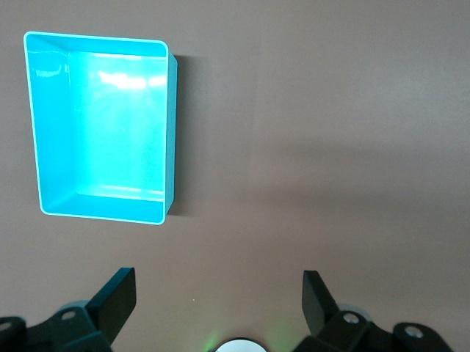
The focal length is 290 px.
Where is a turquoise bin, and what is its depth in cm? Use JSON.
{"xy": [103, 92], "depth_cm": 57.7}
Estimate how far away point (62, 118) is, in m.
0.580
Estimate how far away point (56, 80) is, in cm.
55.2
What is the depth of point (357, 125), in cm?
57.2
